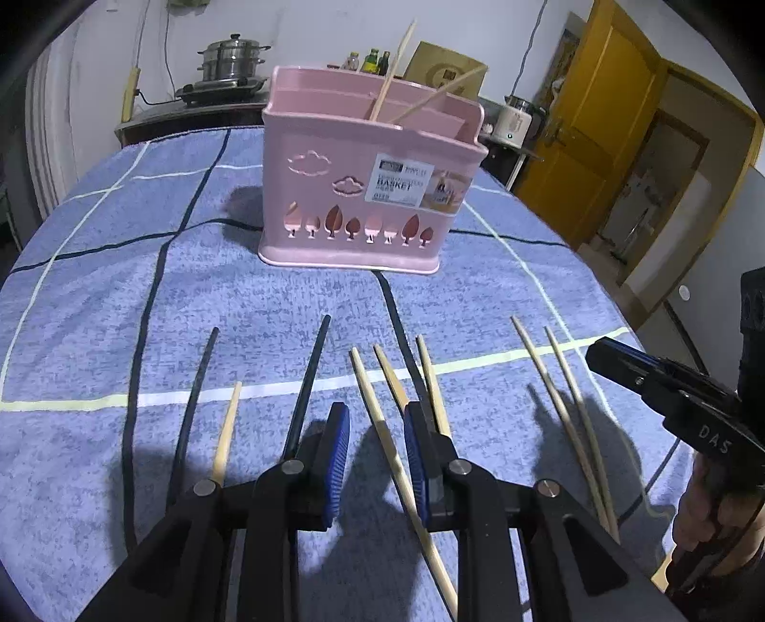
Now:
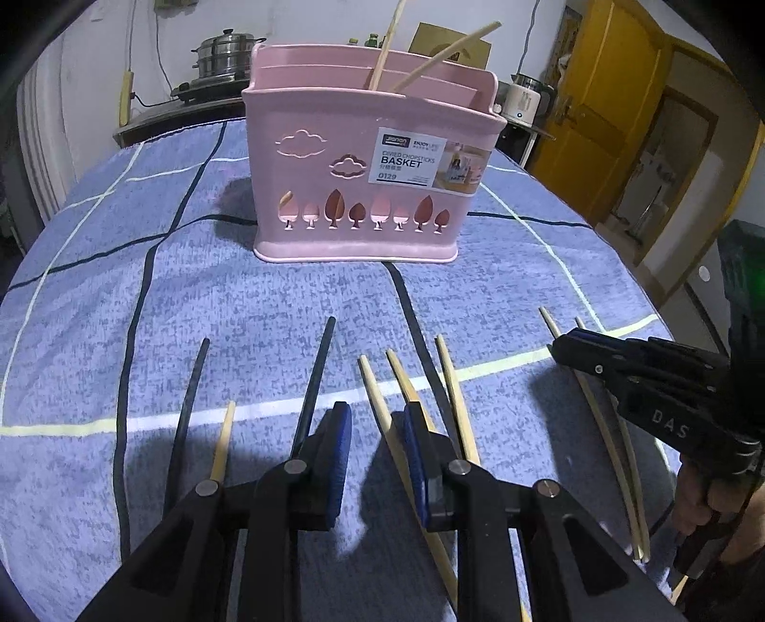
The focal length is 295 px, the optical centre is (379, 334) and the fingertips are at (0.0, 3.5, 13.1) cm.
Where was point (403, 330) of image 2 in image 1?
[388, 329]
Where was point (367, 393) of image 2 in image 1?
[357, 380]
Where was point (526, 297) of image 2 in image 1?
[499, 307]
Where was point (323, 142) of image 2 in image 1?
[329, 163]
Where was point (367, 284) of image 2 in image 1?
[358, 289]
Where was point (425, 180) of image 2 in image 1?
[414, 200]
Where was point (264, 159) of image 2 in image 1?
[276, 173]
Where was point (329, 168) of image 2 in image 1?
[332, 186]
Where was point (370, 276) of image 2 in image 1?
[362, 282]
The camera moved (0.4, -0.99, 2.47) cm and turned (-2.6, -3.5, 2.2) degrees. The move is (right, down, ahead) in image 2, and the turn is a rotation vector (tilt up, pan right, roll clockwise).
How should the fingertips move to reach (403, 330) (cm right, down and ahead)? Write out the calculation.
Same point in image 1: (388, 329)
Lens distortion: small
With the camera's turn undone = (388, 329) rotated by (2.6, 3.5, -2.2) degrees = (406, 315)
Shift in y = 315 − 330 = -15 px
Pixels from centre = 315 − 334 = -19 px
Depth = (focal length × move down − pixels from centre × move ahead) ÷ shift = (295 × (-0.99) − (-19) × 2.47) ÷ (-15) = (-292.05 − (-46.93)) ÷ (-15) = -245.12 ÷ (-15) = 16.3 cm
Right of the camera = (x − centre x) × depth ÷ focal length = (403 − 379) × 16.3 ÷ 295 = 1.3 cm
Down from the camera = (y − centre y) × depth ÷ focal length = (330 − 334) × 16.3 ÷ 295 = -0.2 cm
From the fingertips = (right, down, depth) − fingertips = (1.3, -0.2, 16.3) − (0.0, 3.5, 13.1) = (1.3, -3.7, 3.2) cm
Is that point where the fingertips would close? no
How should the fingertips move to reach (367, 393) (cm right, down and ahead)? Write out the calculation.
Same point in image 1: (357, 380)
Lens distortion: small
With the camera's turn undone = (357, 380) rotated by (2.6, 3.5, -2.2) degrees = (377, 367)
Shift in y = 367 − 393 = -26 px
Pixels from centre = 367 − 334 = 33 px
Depth = (focal length × move down − pixels from centre × move ahead) ÷ shift = (295 × (-0.99) − 33 × 2.47) ÷ (-26) = (-292.05 − 81.51) ÷ (-26) = -373.56 ÷ (-26) = 14.4 cm
Right of the camera = (x − centre x) × depth ÷ focal length = (367 − 379) × 14.4 ÷ 295 = -0.6 cm
Down from the camera = (y − centre y) × depth ÷ focal length = (393 − 334) × 14.4 ÷ 295 = 2.9 cm
From the fingertips = (right, down, depth) − fingertips = (-0.6, 2.9, 14.4) − (0.0, 3.5, 13.1) = (-0.6, -0.6, 1.3) cm
Is that point where the fingertips would close? maybe
